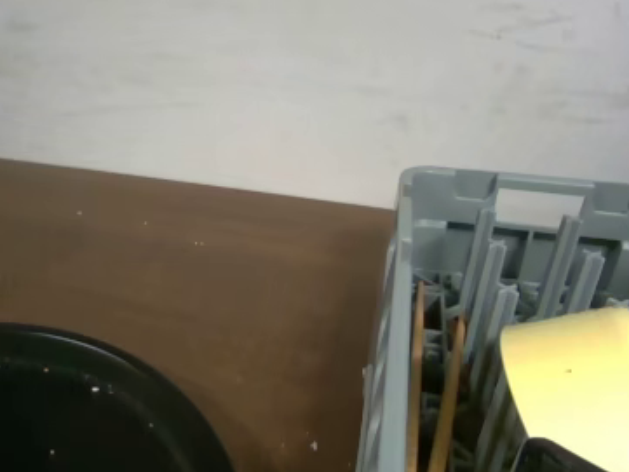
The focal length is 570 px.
Question: How far is the surface at column 189, row 265 from me, looking through this camera? Reply in plain English.
Answer: The camera is separated from the surface at column 189, row 265 by 501mm.

Question: The surface at column 145, row 183 to the surface at column 234, row 234, how far? Reply in plain English.
Answer: In the real scene, the surface at column 145, row 183 and the surface at column 234, row 234 are separated by 174mm, point to point.

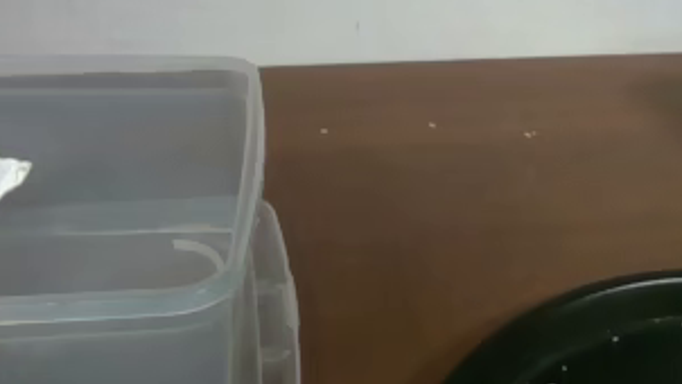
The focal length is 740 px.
Question: How far is the surface at column 651, row 367 from me, looking through this camera? Reply in plain English.
Answer: The camera is separated from the surface at column 651, row 367 by 329mm.

Question: The surface at column 628, row 240 to the surface at column 651, row 367, how far? Reply in plain English.
Answer: In the real scene, the surface at column 628, row 240 and the surface at column 651, row 367 are separated by 111mm, point to point.

